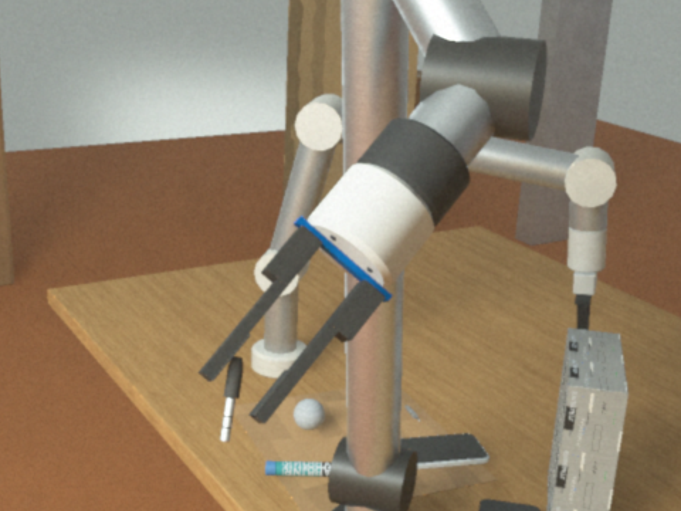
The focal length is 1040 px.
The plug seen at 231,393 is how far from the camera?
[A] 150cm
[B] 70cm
B
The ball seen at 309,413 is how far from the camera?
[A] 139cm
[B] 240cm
A
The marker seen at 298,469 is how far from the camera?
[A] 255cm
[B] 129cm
B
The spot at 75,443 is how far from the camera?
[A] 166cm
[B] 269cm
B
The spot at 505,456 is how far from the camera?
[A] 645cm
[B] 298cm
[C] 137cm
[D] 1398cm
C
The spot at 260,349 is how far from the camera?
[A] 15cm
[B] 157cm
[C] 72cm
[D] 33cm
B
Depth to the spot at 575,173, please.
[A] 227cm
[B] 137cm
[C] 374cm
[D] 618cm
B
